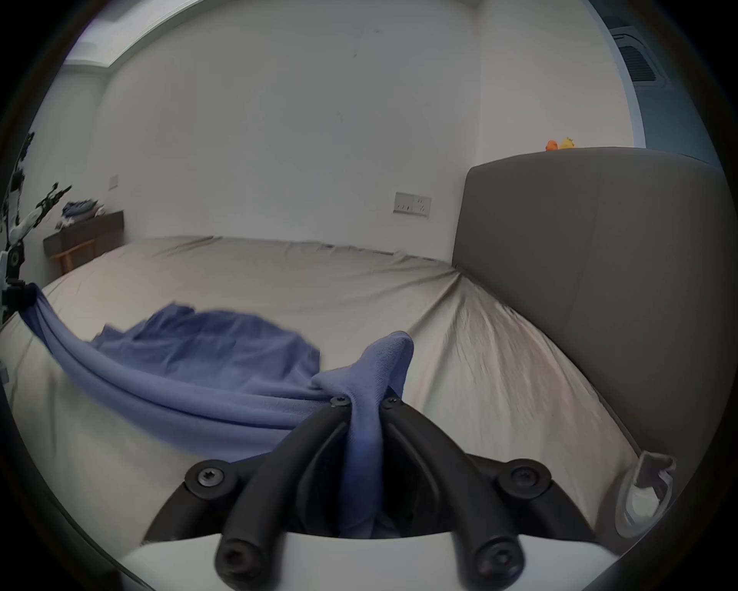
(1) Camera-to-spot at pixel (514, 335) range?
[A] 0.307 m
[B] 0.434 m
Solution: B
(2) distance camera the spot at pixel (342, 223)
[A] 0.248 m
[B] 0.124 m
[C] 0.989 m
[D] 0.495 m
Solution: C
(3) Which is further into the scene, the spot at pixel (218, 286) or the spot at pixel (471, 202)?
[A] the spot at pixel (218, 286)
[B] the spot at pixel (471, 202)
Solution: B
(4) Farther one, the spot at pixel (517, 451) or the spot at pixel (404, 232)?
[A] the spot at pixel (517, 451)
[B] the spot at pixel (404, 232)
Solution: B
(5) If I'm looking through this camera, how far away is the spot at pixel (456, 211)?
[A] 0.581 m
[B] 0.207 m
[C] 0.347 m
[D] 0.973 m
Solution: D
